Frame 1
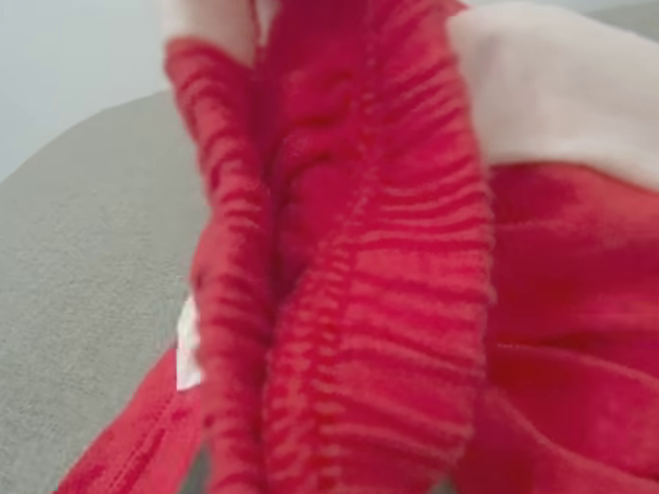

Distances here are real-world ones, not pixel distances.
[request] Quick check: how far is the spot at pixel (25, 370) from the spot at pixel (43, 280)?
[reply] 83 mm
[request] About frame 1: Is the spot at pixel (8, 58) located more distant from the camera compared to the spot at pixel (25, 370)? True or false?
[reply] true
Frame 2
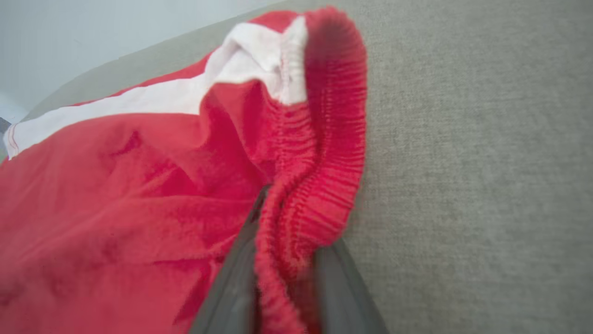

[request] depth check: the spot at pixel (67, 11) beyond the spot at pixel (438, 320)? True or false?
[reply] true
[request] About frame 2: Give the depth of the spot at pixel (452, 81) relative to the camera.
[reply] 103 mm
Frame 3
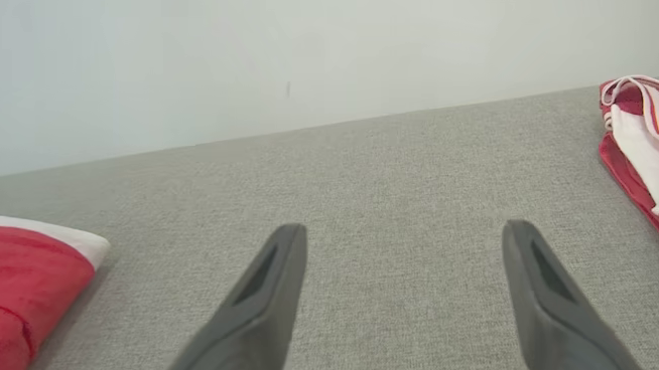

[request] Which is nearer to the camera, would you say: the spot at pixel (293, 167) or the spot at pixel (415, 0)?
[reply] the spot at pixel (293, 167)
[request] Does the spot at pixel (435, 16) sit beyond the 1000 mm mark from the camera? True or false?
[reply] false
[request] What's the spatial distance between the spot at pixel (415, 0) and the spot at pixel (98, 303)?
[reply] 458 mm
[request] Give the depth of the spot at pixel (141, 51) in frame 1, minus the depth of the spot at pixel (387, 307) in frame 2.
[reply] 653 mm
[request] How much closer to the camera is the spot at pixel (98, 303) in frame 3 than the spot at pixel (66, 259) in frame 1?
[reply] 119 mm
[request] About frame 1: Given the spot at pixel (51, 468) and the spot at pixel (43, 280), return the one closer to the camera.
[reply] the spot at pixel (51, 468)
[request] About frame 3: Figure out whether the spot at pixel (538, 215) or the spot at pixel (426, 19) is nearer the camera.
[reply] the spot at pixel (538, 215)
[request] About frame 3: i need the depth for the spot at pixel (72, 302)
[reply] 288 mm
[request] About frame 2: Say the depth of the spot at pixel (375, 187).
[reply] 91 mm
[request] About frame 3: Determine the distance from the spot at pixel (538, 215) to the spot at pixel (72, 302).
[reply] 261 mm
